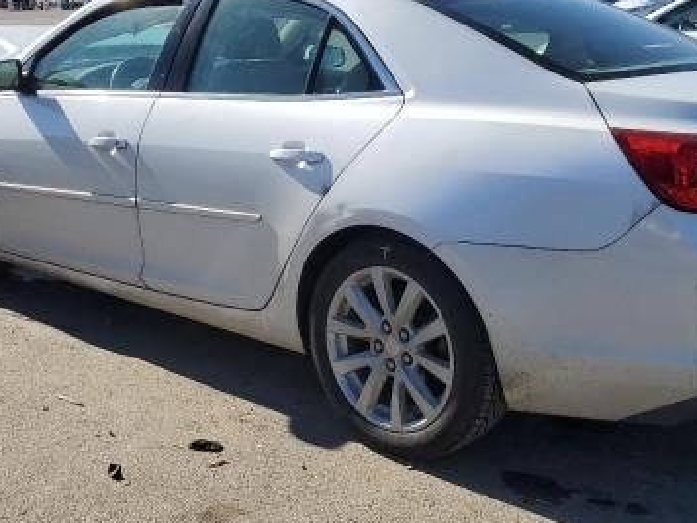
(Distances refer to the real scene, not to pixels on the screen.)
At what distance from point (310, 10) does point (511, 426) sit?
66.8 inches

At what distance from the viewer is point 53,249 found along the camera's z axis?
4.75m

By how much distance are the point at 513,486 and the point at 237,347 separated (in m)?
1.70

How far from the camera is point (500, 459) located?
3586 mm

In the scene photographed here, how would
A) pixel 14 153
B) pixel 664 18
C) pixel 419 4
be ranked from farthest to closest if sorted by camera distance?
1. pixel 664 18
2. pixel 14 153
3. pixel 419 4

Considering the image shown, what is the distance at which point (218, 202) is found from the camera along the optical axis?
388 centimetres

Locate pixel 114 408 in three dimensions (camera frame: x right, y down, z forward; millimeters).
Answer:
(-881, 554, 4081)

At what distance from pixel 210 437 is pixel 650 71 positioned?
6.55 feet

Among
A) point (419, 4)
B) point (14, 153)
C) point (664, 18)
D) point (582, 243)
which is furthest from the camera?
point (664, 18)

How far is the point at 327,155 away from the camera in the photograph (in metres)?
3.53

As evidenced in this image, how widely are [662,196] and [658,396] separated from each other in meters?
0.59

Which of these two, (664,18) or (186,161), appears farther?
(664,18)

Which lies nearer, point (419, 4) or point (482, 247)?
point (482, 247)

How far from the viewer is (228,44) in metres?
4.11

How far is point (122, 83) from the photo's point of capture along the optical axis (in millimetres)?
4477

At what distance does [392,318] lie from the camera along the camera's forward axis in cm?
345

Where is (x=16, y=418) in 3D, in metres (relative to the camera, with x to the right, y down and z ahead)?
(-1.22, 0.58, 4.02)

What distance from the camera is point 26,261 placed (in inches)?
196

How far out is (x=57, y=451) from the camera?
12.3ft

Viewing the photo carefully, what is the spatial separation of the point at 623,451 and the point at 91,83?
2.73 m

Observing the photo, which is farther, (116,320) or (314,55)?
(116,320)

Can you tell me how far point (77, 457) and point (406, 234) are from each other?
1393 mm

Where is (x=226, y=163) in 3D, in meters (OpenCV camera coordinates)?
(-0.44, -0.36, 3.85)
